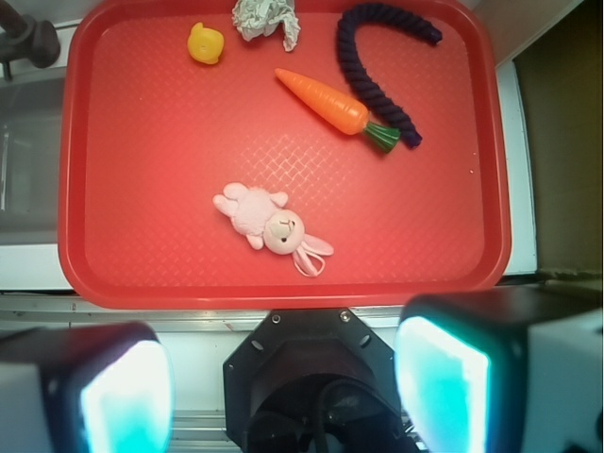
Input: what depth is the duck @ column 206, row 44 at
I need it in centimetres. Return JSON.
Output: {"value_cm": 27.1}
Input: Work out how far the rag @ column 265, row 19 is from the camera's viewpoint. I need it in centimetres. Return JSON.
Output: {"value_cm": 26.1}
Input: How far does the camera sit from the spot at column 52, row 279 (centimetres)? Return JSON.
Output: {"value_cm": 27.8}
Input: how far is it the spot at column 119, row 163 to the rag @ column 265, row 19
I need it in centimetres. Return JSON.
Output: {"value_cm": 18.4}
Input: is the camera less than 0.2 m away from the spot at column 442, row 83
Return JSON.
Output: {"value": false}
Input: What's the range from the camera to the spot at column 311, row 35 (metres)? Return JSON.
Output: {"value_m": 0.296}
